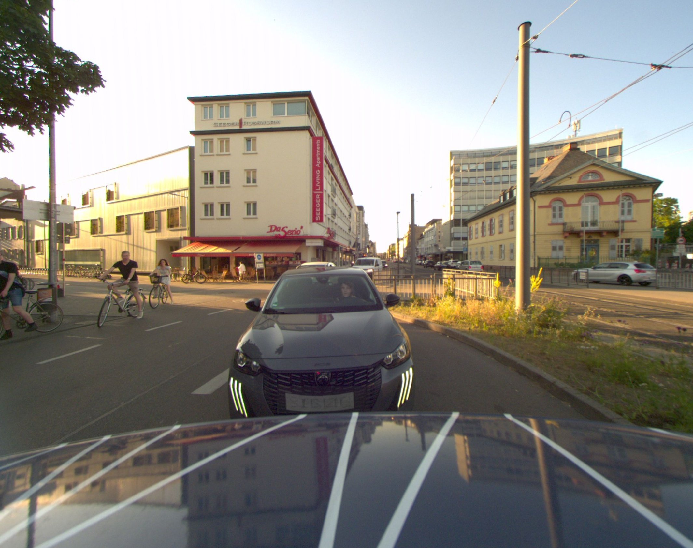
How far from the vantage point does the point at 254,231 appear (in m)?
26.1

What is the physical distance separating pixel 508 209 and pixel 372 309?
41541 millimetres

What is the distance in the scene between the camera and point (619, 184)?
27780mm

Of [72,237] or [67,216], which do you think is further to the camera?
[72,237]

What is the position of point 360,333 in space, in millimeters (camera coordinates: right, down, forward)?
(147, 611, 3098)

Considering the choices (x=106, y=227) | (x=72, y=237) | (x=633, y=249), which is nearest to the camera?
(x=633, y=249)

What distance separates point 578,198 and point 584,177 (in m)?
2.27

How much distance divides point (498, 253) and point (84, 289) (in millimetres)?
44796

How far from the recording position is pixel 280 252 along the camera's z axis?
2265 cm

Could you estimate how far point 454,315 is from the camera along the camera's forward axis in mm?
7319

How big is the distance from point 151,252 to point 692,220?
115421 millimetres

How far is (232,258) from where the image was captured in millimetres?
26459

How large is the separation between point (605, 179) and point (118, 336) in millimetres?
39211

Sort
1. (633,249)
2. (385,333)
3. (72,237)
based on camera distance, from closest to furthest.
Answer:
(385,333) < (633,249) < (72,237)

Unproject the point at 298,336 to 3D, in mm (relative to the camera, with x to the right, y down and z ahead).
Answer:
(-481, 619, 3013)

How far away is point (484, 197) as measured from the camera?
67.2 meters

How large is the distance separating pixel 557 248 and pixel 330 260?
25.3 m

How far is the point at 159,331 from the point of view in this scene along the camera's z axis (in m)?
7.52

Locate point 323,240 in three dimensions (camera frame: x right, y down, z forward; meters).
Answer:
(-2.05, -2.94, 26.29)

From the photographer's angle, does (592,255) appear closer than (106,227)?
Yes

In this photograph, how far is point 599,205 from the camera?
94.9 feet

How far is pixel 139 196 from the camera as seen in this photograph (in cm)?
3058

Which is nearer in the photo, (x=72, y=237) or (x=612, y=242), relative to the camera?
(x=612, y=242)
